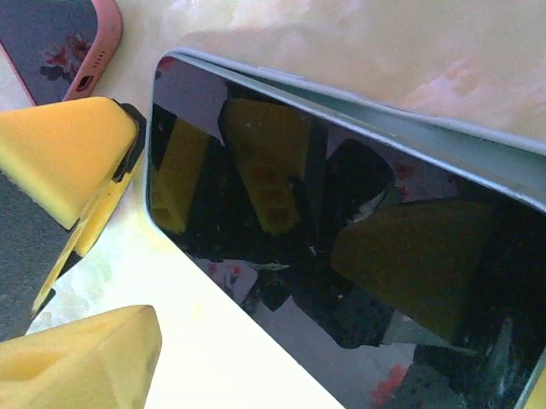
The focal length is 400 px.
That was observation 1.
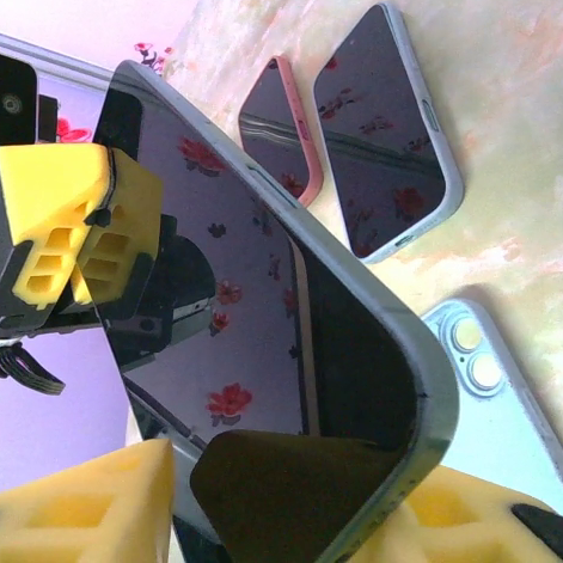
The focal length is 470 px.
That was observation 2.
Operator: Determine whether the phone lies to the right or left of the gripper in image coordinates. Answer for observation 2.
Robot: Right
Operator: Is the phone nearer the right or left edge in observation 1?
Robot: Right
